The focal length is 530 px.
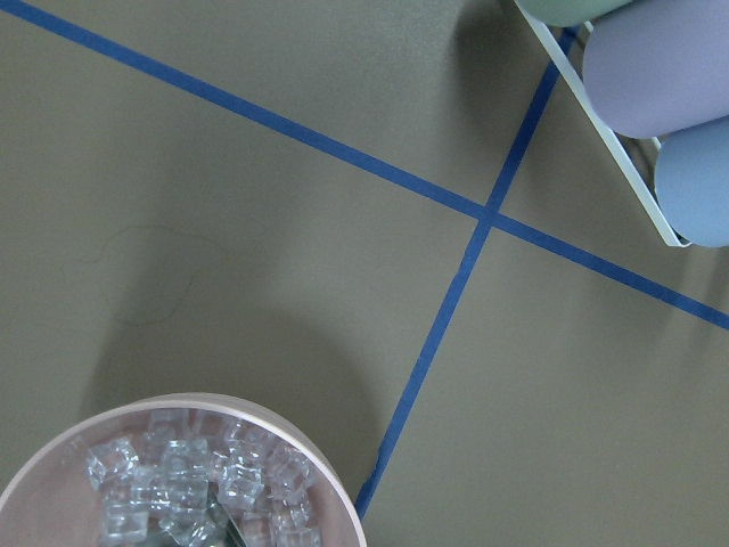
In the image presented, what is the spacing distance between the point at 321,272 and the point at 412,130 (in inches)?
4.47

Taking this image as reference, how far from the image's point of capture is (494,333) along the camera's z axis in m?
0.369

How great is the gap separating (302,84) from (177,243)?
0.437ft

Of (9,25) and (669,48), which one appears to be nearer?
(669,48)

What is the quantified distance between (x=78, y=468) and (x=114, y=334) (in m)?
0.085

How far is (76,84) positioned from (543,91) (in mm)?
306

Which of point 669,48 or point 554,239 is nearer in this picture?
point 669,48

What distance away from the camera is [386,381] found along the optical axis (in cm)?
36.6

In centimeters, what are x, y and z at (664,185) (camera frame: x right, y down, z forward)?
(16.8, -4.9, 29.6)

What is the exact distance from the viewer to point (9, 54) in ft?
1.090

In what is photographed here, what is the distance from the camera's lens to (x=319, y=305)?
1.177 ft

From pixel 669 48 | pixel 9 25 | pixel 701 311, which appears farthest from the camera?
pixel 701 311

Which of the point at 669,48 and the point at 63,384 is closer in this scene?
the point at 669,48

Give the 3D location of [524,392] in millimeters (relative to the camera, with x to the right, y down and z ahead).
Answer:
(112, 86, 374)

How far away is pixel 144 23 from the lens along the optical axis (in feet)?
1.104

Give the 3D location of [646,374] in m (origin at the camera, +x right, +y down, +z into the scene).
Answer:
(0.202, 0.074, 0.379)

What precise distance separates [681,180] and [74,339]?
0.382 metres

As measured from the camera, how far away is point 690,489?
0.389 metres

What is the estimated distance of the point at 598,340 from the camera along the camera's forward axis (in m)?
0.374

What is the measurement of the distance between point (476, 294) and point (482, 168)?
8.7 cm

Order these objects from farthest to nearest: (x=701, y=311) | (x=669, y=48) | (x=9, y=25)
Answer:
(x=701, y=311) → (x=9, y=25) → (x=669, y=48)

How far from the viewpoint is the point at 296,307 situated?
0.358m

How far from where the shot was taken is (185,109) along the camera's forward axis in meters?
0.342
